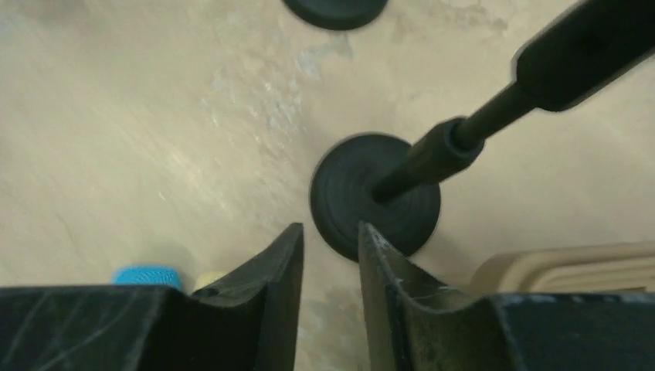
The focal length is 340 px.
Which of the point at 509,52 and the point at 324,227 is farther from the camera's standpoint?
the point at 509,52

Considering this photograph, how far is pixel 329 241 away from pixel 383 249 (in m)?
0.16

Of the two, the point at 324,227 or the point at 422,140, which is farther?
the point at 324,227

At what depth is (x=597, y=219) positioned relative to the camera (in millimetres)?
310

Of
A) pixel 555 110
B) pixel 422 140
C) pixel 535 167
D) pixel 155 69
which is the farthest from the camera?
pixel 535 167

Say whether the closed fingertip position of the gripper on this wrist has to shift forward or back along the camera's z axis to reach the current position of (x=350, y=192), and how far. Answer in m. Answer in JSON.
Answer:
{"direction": "forward", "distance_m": 0.118}

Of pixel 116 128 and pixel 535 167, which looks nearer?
pixel 116 128

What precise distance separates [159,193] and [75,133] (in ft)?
0.27

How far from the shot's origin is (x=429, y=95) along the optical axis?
310 mm

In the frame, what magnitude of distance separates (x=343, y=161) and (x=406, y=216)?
67 millimetres

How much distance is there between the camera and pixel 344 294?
266mm

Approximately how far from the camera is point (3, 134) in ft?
0.83

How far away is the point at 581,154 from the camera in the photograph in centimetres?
32.1

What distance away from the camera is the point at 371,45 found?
0.31 metres

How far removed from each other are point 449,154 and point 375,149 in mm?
136

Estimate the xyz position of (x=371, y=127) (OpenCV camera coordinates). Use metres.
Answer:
(0.034, -0.055, 0.296)

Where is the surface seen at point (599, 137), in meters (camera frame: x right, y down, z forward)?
(0.263, -0.052, 0.328)

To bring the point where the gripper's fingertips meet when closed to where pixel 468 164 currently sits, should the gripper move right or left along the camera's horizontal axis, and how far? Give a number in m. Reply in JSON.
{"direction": "right", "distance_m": 0.061}

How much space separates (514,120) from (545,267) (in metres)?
0.05

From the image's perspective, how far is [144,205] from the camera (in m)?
0.26

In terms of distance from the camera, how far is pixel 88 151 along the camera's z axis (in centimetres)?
26.0

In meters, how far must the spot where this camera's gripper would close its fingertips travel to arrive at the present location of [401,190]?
0.09

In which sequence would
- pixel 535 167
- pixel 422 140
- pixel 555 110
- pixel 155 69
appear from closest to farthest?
pixel 555 110 < pixel 422 140 < pixel 155 69 < pixel 535 167

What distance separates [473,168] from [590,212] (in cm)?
12.1

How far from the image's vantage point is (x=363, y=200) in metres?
0.27

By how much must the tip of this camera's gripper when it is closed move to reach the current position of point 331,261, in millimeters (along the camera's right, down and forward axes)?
(0, 31, 121)

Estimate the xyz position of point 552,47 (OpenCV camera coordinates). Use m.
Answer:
(0.050, -0.033, 0.076)
